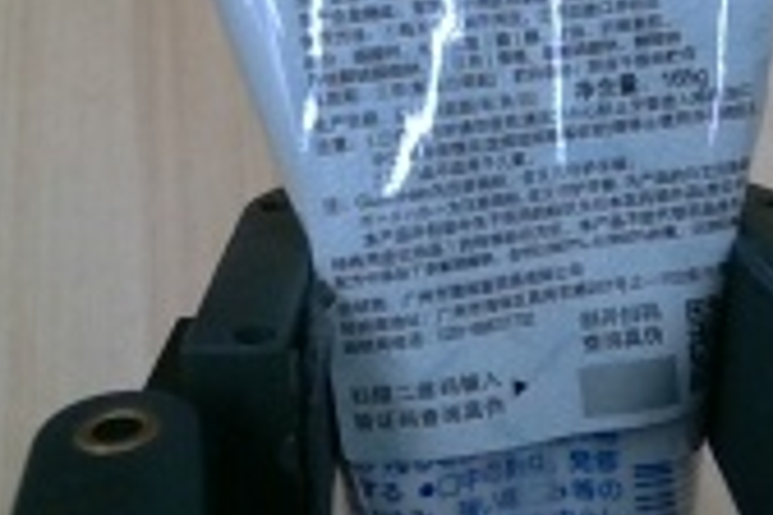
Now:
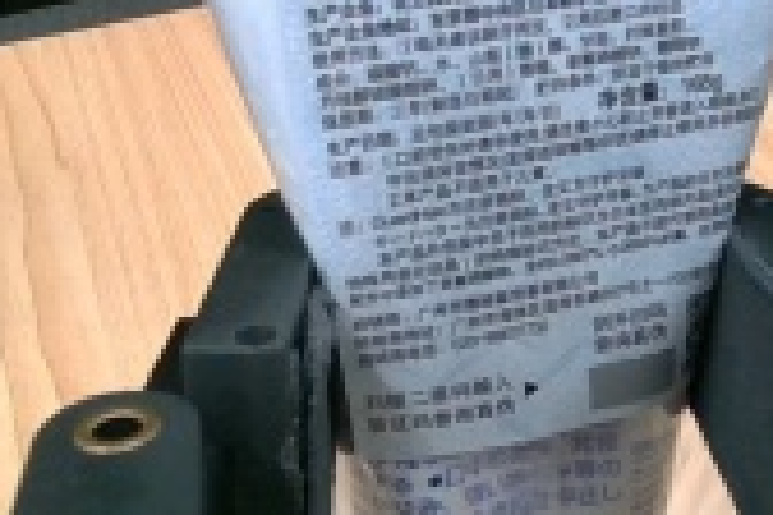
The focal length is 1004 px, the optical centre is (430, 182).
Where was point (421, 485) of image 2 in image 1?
moved
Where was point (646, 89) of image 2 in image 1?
moved
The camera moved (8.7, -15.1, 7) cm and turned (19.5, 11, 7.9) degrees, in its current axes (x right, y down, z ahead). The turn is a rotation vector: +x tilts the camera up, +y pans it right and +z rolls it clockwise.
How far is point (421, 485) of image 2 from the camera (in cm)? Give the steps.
Same point in image 1: it moved, so can't triangulate
Depth: about 9.1 cm
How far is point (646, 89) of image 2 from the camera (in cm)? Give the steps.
Same point in image 1: it moved, so can't triangulate
Depth: about 8.0 cm
